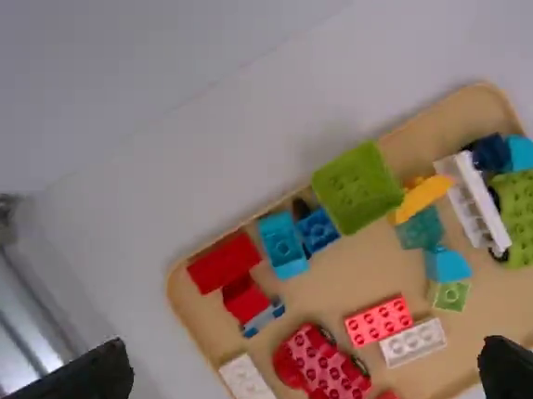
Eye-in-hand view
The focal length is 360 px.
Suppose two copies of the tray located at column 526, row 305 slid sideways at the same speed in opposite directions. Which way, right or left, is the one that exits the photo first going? right
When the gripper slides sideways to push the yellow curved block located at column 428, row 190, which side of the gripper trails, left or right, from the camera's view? left
